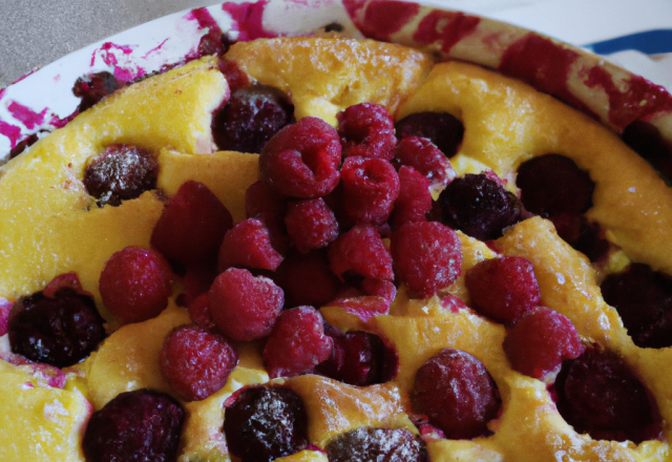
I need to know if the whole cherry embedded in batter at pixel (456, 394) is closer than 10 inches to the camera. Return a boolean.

True

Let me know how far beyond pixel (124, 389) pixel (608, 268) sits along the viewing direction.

1.1 inches

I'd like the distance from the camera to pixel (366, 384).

7.1 inches

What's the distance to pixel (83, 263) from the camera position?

7.5 inches

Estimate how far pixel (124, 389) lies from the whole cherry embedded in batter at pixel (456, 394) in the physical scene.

2.8 inches

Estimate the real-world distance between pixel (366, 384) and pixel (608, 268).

2.7 inches

